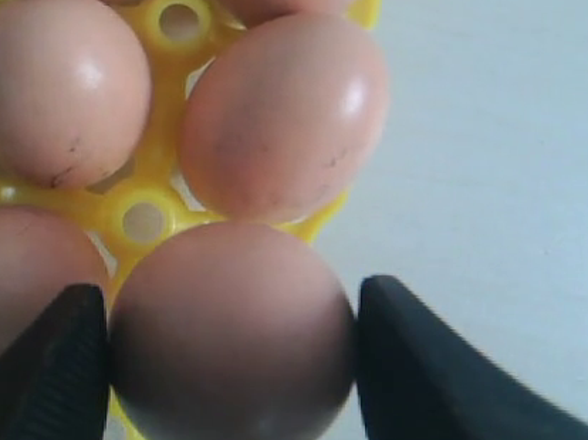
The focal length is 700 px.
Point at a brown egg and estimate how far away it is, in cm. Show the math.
Position in the image: (230, 322)
Edge pixels: (111, 347), (351, 347)
Size in the image = 351 - 111 = 240 px
Actual size ≈ 3.8 cm
Depth = focal length × actual size / size in the image = 700 × 3.8 / 240 = 11.1 cm
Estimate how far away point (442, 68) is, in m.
0.22
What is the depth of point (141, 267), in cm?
11.5
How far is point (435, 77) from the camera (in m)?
0.22
